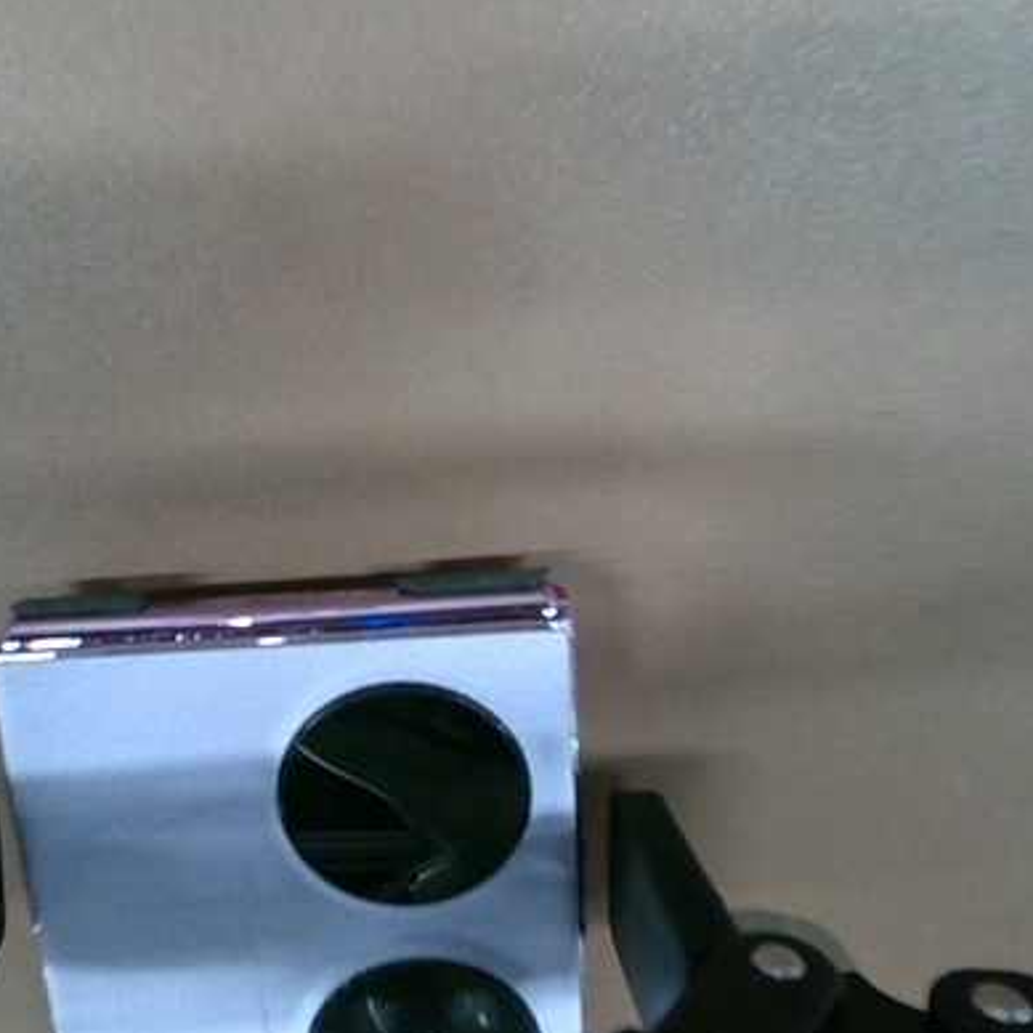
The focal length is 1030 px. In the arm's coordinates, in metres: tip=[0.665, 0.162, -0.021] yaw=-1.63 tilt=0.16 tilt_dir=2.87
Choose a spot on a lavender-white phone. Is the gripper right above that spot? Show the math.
Lavender-white phone: at (155, 813)
Spot straight below the gripper: (310, 815)
Error right in the picture ~ -0.017 m
Error up in the picture ~ 0.019 m
Picture right, in the arm's axes = (cos(yaw), sin(yaw)) = (cos(-1.63), sin(-1.63)) = (-0.059, -0.998)
Picture up, in the arm's axes = (-sin(yaw), cos(yaw)) = (0.998, -0.059)
Move = error right * picture right + error up * picture up = -0.017 * (-0.059, -0.998) + 0.019 * (0.998, -0.059) = (0.020, 0.016) m
Target = tip + move = (0.665, 0.162) + (0.020, 0.016) = (0.685, 0.178) m
Length of the move = sqrt(0.020**2 + 0.016**2) = 0.026 m
Lined up (within 0.02 m)? 0.026 >= 0.02, so no
